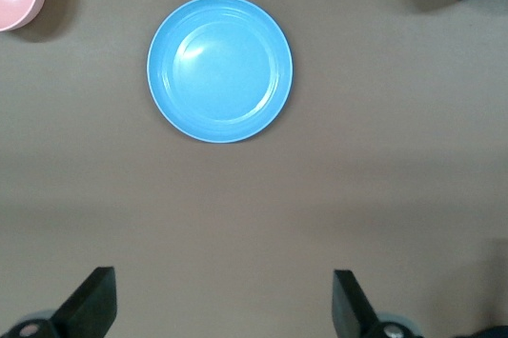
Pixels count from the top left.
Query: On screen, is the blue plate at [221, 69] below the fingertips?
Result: No.
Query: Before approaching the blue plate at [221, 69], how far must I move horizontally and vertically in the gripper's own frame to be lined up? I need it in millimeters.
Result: Move 29 mm left and 124 mm up.
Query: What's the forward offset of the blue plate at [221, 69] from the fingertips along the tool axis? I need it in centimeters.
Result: 37.4 cm ahead.
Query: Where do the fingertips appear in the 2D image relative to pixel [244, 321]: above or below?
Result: The fingertips appear above pixel [244, 321] in the 2D image.
